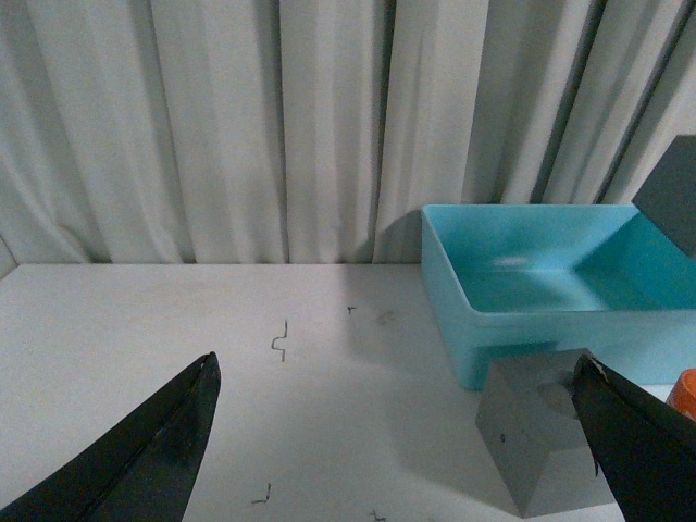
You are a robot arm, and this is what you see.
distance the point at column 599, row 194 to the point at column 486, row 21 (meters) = 0.286
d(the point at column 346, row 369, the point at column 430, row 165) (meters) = 0.270
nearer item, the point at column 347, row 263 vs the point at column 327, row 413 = point at column 327, row 413
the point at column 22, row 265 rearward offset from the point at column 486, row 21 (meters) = 0.146
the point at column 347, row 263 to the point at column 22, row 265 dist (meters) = 0.465
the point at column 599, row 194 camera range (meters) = 0.593
